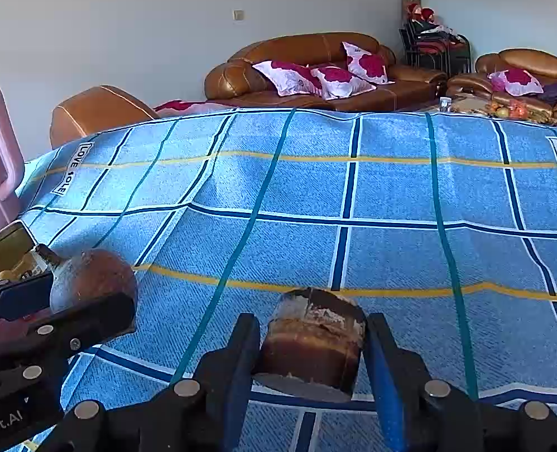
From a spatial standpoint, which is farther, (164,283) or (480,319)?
(164,283)

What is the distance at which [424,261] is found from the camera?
8.69 inches

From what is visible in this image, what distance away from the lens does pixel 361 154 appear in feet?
1.05

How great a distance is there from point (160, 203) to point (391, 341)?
0.29m

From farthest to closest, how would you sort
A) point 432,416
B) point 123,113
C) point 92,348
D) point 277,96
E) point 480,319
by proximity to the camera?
point 277,96 > point 123,113 > point 92,348 > point 480,319 > point 432,416

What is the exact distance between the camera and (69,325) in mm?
113

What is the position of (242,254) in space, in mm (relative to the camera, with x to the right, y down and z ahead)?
(-27, 21, 257)

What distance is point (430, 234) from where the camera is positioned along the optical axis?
9.69 inches

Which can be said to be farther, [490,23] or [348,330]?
[490,23]

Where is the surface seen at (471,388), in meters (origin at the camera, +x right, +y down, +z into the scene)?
(0.092, 0.079, 0.134)

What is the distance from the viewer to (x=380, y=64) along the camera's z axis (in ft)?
9.07

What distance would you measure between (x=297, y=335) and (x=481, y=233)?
0.21 metres

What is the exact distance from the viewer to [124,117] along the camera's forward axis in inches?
43.03

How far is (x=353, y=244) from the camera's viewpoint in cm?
24.9

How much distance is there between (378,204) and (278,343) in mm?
214

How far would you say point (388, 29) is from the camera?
11.236ft

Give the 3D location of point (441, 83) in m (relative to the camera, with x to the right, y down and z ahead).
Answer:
(1.553, -1.399, 2.850)

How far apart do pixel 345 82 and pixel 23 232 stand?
2400mm

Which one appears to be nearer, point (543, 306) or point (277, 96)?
point (543, 306)

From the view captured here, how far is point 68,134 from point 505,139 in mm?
1381

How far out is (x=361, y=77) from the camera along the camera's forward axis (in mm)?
2592

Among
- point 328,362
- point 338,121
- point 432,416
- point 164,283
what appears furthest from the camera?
point 338,121

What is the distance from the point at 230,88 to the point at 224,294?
2281mm
